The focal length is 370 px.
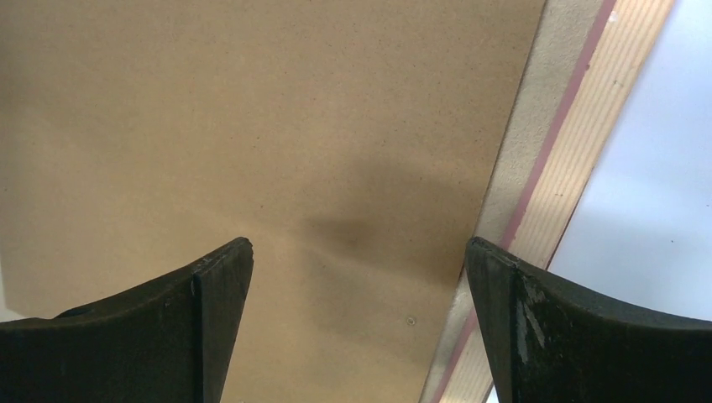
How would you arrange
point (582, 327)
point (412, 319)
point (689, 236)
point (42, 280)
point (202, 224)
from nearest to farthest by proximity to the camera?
1. point (582, 327)
2. point (689, 236)
3. point (412, 319)
4. point (202, 224)
5. point (42, 280)

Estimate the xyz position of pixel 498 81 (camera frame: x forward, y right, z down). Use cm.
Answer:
(13.9, 5.2, -4.9)

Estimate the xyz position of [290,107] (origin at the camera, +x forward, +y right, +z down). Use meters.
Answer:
(0.167, -0.033, -0.046)

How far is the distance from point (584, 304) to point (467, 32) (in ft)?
0.350

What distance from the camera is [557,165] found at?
0.462ft

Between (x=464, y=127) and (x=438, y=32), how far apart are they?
3.8 cm

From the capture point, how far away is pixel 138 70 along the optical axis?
18.6cm

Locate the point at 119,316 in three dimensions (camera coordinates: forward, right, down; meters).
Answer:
(0.070, -0.047, 0.021)

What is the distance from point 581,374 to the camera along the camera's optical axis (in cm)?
7.2

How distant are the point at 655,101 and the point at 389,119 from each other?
3.78 inches

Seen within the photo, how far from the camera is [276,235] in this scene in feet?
0.608

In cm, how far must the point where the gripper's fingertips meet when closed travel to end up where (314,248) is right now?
3.8

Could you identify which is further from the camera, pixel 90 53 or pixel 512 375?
pixel 90 53

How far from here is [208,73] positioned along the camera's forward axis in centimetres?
17.5

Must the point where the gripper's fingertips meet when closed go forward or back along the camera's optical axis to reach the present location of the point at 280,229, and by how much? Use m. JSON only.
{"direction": "forward", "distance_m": 0.034}

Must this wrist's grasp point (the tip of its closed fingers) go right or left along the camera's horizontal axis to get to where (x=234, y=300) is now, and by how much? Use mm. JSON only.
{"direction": "left", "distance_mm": 44}

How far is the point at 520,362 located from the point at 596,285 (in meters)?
0.071

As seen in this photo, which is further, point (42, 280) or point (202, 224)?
point (42, 280)

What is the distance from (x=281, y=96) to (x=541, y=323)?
0.138m

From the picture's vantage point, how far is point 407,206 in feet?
0.529

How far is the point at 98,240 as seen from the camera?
8.90 inches

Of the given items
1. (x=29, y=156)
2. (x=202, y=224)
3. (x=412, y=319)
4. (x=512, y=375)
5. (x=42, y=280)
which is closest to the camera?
(x=512, y=375)

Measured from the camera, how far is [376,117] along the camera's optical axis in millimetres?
156

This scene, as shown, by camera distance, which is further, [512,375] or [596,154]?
[596,154]

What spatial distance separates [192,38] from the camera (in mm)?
173

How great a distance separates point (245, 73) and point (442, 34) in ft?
0.296

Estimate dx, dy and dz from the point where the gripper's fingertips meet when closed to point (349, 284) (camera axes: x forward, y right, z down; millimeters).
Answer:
(30, -5, 22)
